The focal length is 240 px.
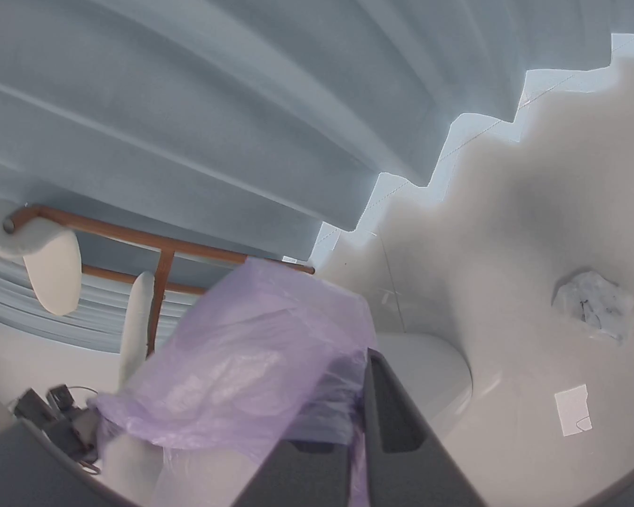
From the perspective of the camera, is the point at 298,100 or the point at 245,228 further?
the point at 245,228

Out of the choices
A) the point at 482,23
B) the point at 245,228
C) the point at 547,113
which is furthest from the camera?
the point at 245,228

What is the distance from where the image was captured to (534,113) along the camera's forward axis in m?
0.31

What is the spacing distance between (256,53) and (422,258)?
44.6 centimetres

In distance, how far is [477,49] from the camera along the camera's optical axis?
234mm

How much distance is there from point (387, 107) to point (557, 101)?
351 mm

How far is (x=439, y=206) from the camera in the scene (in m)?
0.46

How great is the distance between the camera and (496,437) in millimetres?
275

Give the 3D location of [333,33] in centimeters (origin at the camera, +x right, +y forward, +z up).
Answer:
(1.0, 25.3, 28.9)

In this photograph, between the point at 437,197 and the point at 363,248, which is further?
the point at 363,248

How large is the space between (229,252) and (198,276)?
0.956 feet

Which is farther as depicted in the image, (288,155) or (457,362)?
(288,155)

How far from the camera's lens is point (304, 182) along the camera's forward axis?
46.9 cm

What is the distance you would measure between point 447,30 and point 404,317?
0.51 metres

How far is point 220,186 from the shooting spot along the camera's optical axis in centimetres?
51.1

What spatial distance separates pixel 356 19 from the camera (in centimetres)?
24.8

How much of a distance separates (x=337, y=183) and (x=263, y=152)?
0.17 m

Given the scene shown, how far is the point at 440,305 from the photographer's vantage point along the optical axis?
415 mm

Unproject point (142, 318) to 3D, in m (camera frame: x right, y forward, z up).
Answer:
(-0.327, 0.411, -0.123)

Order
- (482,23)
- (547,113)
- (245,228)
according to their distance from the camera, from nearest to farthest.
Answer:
(482,23) < (547,113) < (245,228)

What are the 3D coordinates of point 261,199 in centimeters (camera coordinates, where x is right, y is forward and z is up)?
(-13.2, 57.1, 12.5)

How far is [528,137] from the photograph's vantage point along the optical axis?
1.055ft

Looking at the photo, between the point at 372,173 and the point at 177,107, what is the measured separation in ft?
1.34
